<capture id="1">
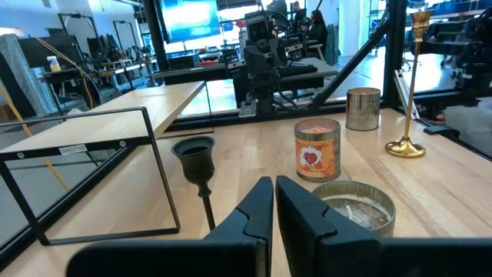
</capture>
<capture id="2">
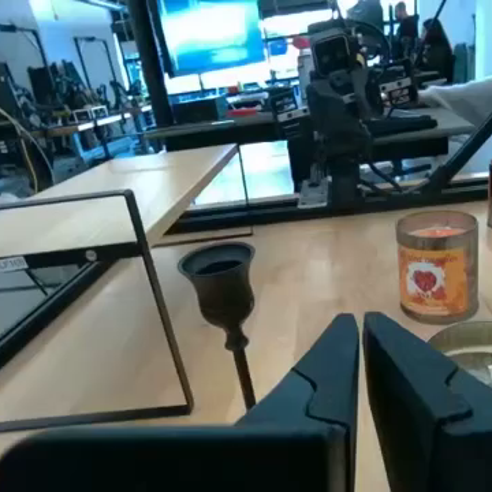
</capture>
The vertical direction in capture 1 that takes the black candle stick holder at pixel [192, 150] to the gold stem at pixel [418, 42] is up.
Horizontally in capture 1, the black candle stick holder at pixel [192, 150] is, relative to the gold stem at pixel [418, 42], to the left.
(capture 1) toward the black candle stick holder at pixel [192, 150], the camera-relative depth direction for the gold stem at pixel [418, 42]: closer
